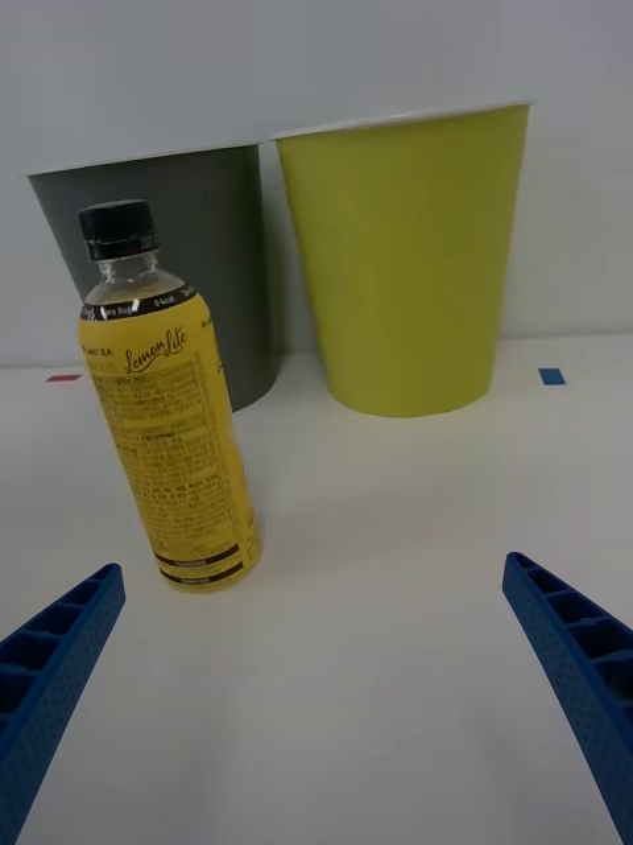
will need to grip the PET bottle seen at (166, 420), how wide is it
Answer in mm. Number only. 60
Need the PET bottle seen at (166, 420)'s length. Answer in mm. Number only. 201
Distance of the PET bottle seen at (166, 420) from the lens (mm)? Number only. 243
